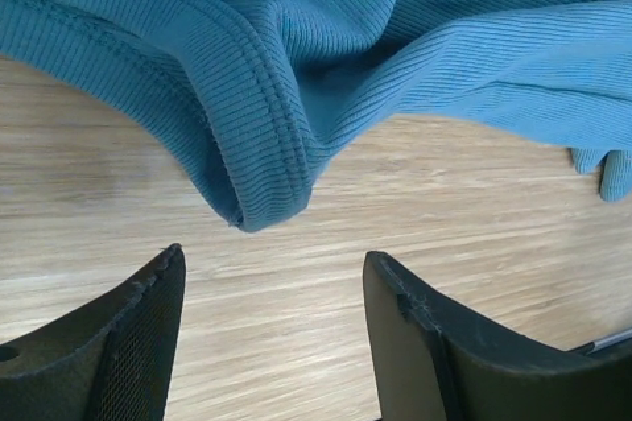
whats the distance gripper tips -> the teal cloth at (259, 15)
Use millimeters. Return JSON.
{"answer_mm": 65}
